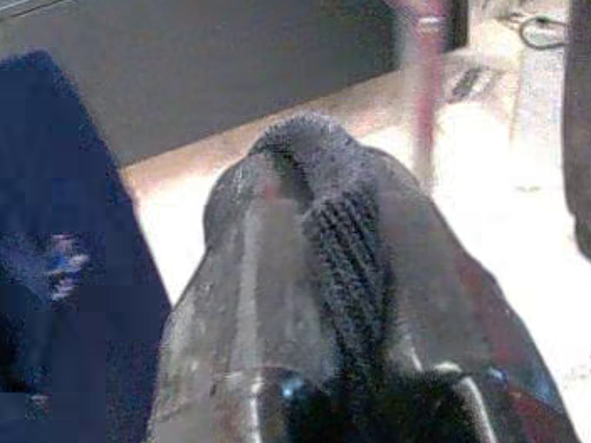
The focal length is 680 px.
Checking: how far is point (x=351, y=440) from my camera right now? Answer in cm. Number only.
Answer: 6.3
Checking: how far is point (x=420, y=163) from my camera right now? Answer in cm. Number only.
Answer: 53.1
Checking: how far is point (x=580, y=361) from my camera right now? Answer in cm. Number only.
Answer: 94.1
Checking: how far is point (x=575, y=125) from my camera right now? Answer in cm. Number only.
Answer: 95.0
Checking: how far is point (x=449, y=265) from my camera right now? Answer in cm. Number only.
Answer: 6.9
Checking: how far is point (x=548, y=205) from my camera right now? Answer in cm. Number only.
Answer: 113.7
